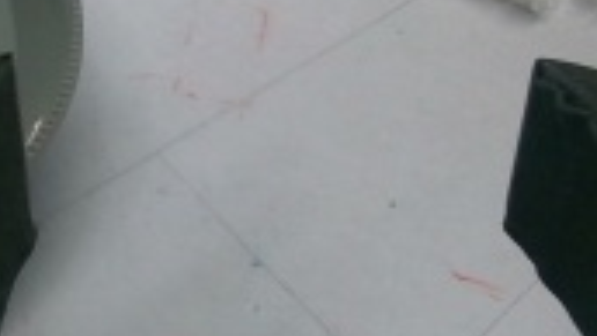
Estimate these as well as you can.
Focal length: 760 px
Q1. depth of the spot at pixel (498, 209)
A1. 21.9 cm

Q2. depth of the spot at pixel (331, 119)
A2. 22.7 cm

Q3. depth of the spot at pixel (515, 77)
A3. 25.2 cm

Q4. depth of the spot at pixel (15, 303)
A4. 17.3 cm

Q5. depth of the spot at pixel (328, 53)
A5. 24.3 cm

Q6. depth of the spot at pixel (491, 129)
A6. 23.6 cm

